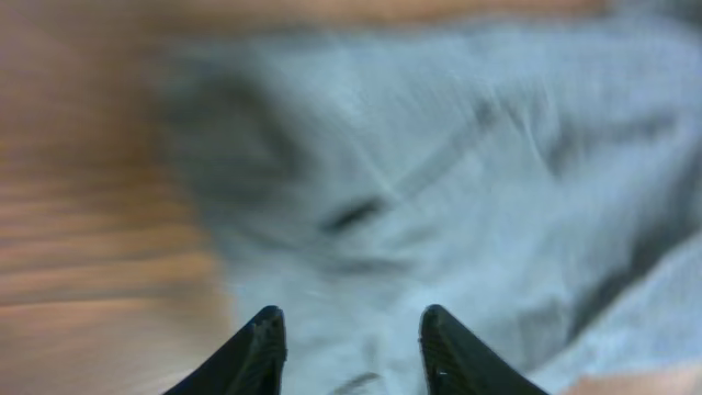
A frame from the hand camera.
How much approach distance remains between the fingertips and the grey cloth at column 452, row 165?
Answer: 15.5 centimeters
Find the left/right offset of the grey cloth relative to the tips of the gripper.
Answer: 6.7 centimeters right
